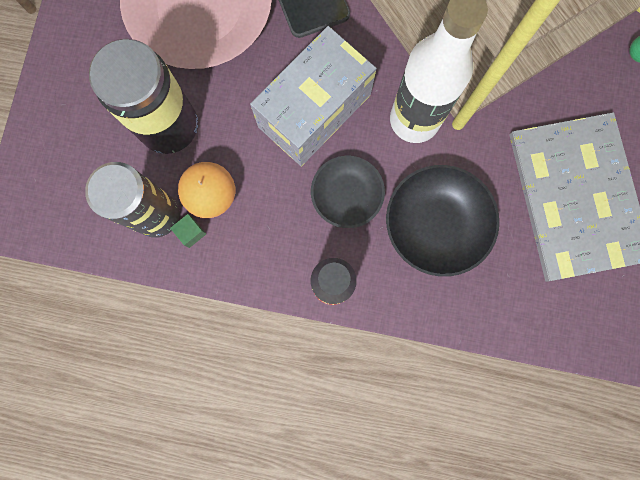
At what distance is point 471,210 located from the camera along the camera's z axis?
612mm

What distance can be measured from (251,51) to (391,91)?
0.571 feet

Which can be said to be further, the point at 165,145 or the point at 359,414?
the point at 359,414

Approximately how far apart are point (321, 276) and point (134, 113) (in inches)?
9.11

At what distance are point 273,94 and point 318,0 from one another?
0.544 ft

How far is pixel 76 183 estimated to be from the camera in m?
0.627

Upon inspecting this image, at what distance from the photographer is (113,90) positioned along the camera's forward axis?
1.605 feet

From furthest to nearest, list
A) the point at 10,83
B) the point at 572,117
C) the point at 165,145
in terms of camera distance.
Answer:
the point at 10,83 > the point at 572,117 > the point at 165,145

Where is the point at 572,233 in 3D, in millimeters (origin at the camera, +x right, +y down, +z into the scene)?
(282, -7, 605)

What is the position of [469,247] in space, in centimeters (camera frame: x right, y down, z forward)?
(16.7, 0.8, 60.4)

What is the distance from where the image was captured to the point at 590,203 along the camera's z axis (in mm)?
609

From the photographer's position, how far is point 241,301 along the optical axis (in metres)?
0.608

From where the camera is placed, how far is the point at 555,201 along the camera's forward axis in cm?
61.0

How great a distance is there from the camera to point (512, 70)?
62.9 centimetres

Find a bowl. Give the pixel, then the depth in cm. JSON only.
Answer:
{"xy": [442, 220], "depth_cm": 61.5}

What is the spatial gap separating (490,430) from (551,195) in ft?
3.174

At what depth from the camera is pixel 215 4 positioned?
25.63 inches

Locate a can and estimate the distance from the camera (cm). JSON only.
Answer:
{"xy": [131, 200], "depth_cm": 48.7}

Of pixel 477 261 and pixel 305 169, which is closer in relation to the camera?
pixel 477 261
